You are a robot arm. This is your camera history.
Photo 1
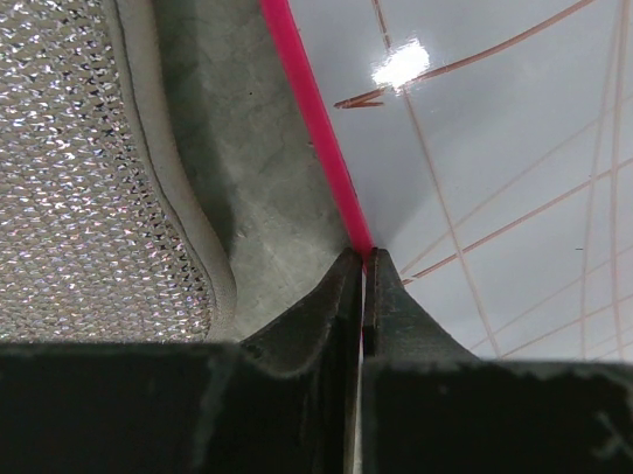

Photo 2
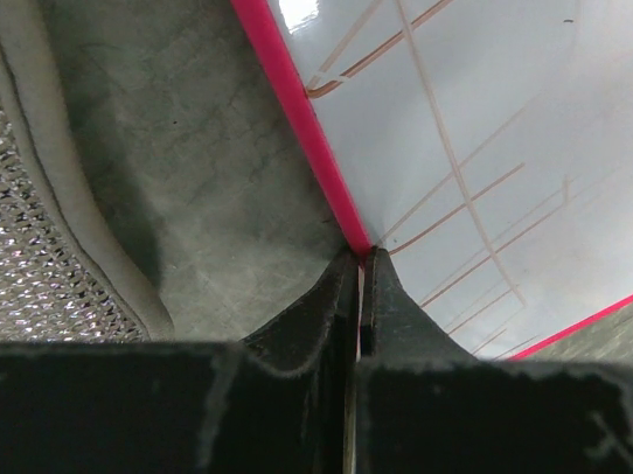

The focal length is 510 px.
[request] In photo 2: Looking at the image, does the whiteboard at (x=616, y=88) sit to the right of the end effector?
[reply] yes
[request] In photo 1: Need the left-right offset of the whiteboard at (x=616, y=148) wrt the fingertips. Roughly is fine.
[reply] right by 3 in
